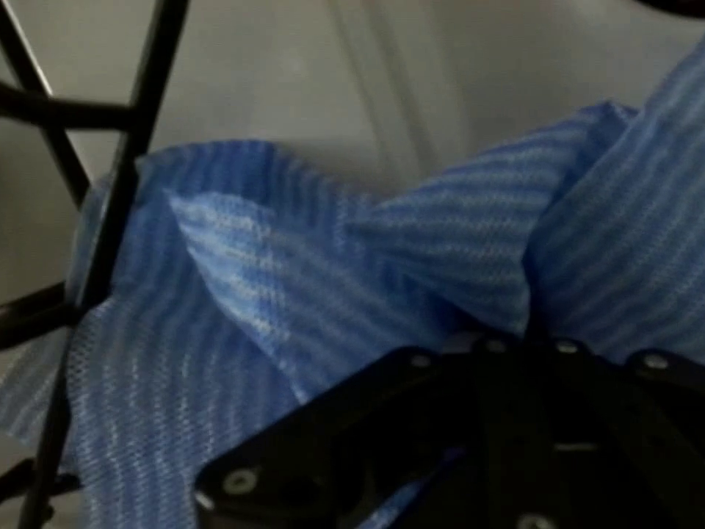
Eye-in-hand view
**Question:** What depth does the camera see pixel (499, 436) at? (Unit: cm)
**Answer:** It's about 8.8 centimetres away.

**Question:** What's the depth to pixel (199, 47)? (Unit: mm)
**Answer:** 175 millimetres, roughly.

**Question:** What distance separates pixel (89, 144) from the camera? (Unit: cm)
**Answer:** Maybe 19.0 centimetres.

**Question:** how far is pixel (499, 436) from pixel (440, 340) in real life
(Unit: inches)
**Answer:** Looks like 2.1 inches.

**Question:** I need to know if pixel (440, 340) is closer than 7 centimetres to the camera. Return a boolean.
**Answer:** False

